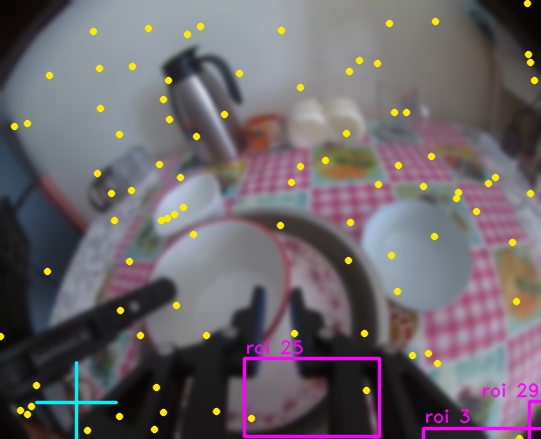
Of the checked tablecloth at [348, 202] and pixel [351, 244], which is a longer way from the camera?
The checked tablecloth at [348, 202]

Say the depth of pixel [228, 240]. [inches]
6.8 in

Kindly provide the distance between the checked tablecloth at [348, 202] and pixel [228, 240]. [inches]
7.0 in

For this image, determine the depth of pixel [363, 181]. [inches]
11.2 in

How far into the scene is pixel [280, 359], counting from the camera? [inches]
5.8 in

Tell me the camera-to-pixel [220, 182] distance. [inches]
15.2 in

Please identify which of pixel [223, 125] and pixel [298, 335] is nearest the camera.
Pixel [298, 335]

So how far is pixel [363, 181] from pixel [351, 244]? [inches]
6.6 in

